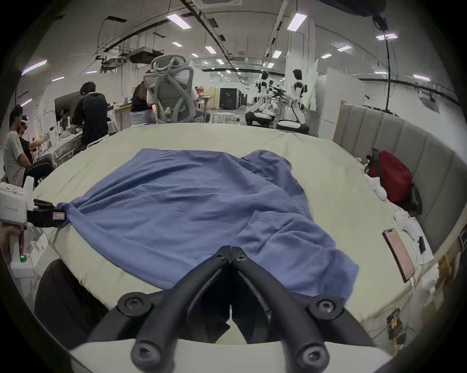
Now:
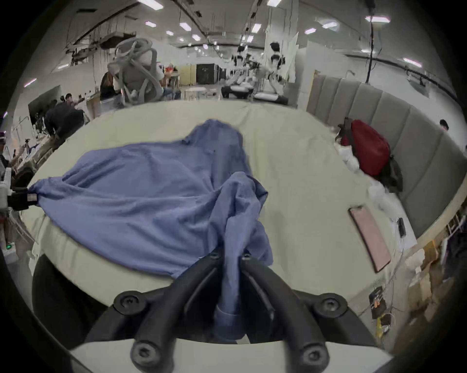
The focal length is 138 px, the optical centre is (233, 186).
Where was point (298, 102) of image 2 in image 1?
[319, 132]
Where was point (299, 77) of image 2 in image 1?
[319, 105]
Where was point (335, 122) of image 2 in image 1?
[362, 153]
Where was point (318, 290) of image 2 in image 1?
[371, 294]
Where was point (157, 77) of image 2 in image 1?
[191, 96]
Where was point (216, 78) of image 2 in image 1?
[238, 103]
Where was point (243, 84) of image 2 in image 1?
[265, 111]
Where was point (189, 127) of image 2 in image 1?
[238, 152]
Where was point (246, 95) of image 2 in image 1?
[268, 122]
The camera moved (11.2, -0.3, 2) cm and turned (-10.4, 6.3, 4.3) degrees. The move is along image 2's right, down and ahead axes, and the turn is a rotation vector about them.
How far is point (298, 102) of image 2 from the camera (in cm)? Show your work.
Same point in image 1: (319, 132)
Lens distortion: too large to triangulate
Estimated depth ~ 239.6 cm
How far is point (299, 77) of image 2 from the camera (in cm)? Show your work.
Same point in image 1: (319, 105)
Lens distortion: too large to triangulate
Estimated depth ~ 215.2 cm
